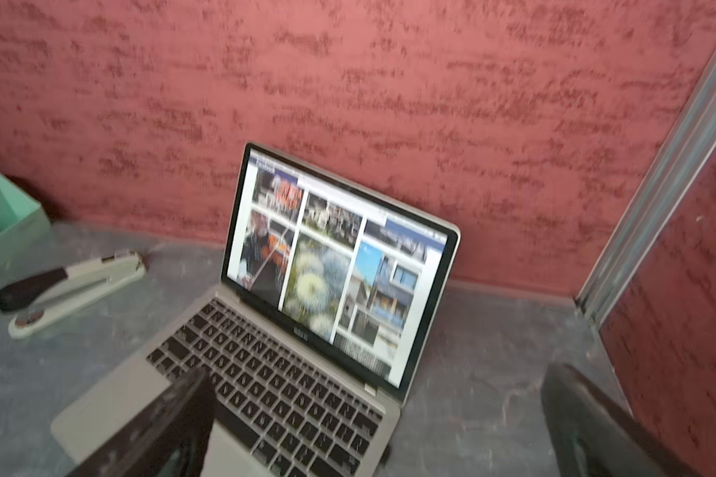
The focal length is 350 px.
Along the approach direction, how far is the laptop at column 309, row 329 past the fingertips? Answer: Roughly 0.265 meters ahead of the tips.
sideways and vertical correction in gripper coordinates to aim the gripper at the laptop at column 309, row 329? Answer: Shift 0.087 meters left and 0.268 meters down.
